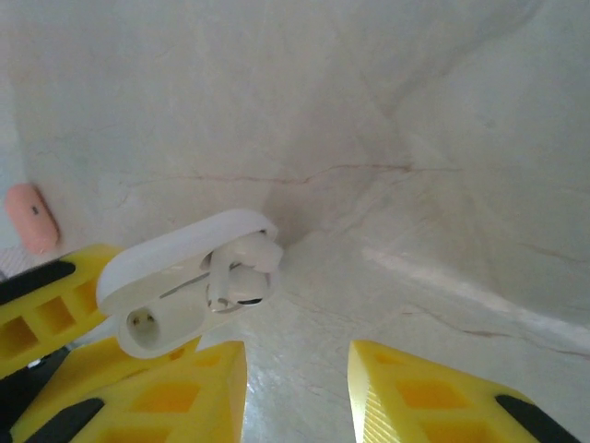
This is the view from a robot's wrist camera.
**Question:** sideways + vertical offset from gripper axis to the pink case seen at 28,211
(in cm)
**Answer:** left by 22.1 centimetres and down by 5.1 centimetres

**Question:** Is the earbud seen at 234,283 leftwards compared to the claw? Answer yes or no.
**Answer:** yes

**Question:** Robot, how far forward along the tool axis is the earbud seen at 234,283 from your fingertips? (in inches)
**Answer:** 1.3 inches

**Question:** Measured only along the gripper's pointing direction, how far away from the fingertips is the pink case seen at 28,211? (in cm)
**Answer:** 20.3 centimetres

